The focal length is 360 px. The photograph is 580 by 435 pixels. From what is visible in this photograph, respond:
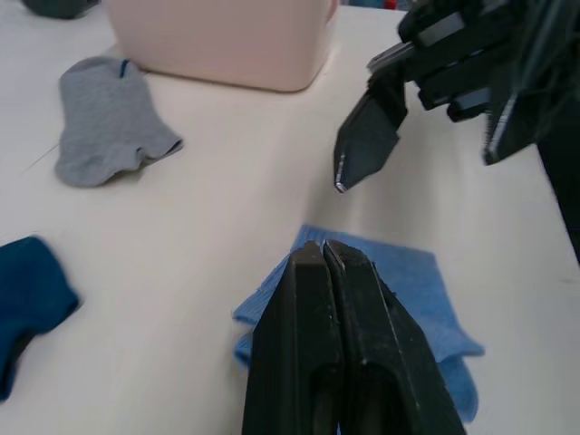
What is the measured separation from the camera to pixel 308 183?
26.5 cm

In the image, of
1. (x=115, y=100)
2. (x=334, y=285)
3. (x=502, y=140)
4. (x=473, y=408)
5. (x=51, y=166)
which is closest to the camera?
(x=334, y=285)

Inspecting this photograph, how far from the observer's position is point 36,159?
28.2cm

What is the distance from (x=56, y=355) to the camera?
0.579ft

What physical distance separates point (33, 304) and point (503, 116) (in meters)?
0.227

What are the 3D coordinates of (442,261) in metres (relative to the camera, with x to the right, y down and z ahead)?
(0.095, 0.028, 0.217)

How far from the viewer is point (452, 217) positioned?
242 mm

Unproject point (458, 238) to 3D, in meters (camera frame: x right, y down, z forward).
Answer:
(0.110, 0.015, 0.230)

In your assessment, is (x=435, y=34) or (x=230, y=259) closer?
(x=435, y=34)

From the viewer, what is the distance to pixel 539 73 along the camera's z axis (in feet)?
0.340

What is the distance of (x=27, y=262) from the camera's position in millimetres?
205

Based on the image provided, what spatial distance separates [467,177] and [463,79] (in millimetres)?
128

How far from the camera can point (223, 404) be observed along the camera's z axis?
0.161 meters

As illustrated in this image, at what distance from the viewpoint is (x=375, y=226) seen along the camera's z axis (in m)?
0.235

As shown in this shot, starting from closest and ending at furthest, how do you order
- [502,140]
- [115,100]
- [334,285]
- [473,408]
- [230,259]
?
[334,285] → [502,140] → [473,408] → [230,259] → [115,100]

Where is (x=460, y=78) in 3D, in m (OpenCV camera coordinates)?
(0.081, -0.064, 0.165)

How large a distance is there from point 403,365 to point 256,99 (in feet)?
1.084

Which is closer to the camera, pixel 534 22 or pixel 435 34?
pixel 534 22

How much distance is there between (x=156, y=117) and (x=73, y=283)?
170 millimetres

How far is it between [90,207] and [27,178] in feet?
0.212

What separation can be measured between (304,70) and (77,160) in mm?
218

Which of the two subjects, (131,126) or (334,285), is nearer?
(334,285)

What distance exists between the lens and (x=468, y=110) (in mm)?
176
